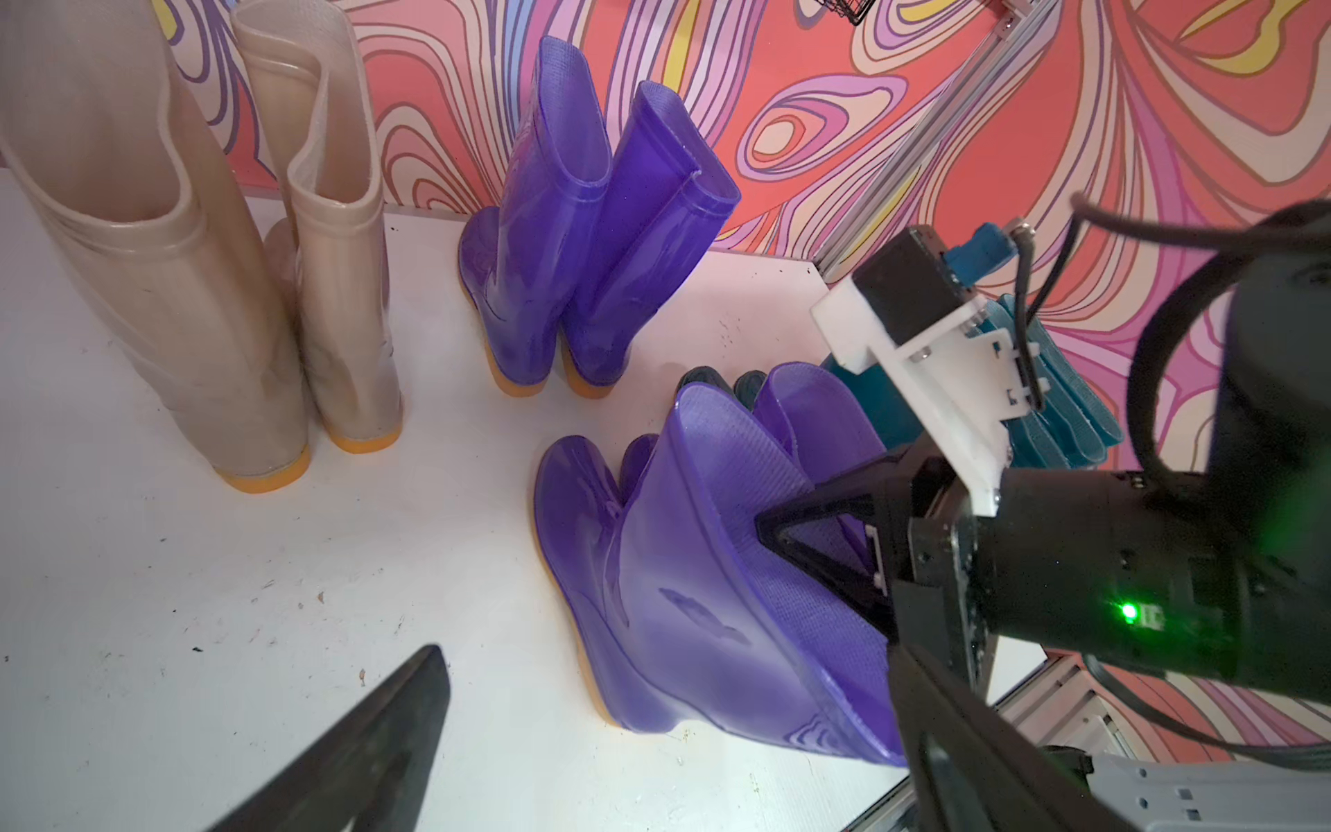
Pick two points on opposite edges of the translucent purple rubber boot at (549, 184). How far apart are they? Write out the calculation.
True size ≈ 25.4 cm
Edges: (488, 351), (590, 74)
Size in pixels = sqrt((590 - 488)^2 + (351 - 74)^2) = 295 px
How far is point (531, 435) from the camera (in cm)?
48.6
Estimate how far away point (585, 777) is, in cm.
35.7
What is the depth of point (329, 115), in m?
0.231
